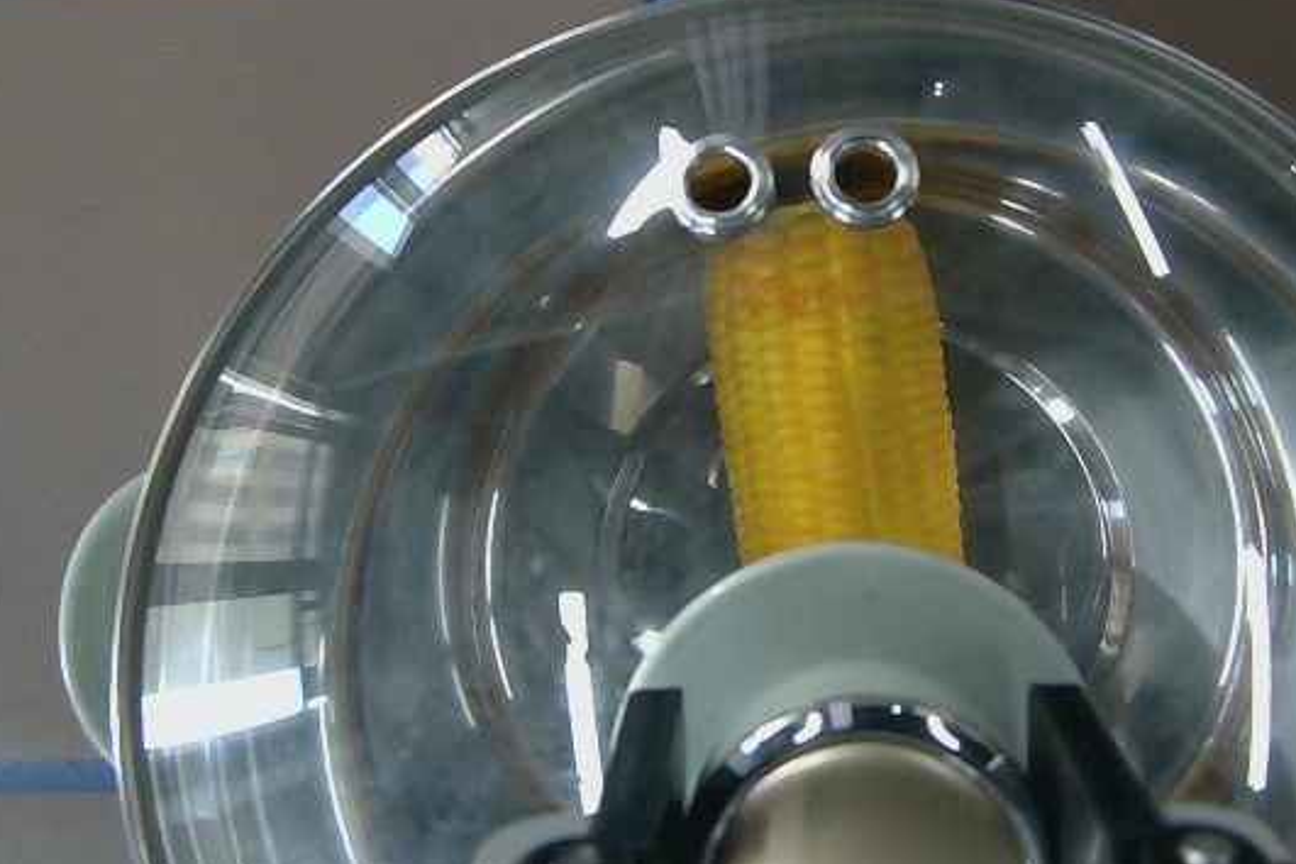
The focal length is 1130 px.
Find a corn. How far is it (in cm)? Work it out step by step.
Location: (840, 386)
Opposite edges: (715, 404), (945, 375)
Apparent size = sqrt((945 - 715)^2 + (404 - 375)^2) = 232 px
True size ≈ 4.9 cm
Depth = focal length * true size / apparent size = 1130 * 4.9 / 232 = 23.9 cm
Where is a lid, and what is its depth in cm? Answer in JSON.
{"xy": [1250, 479], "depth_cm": 25.7}
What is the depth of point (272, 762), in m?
0.211
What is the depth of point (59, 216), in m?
0.330
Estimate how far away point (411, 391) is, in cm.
23.3
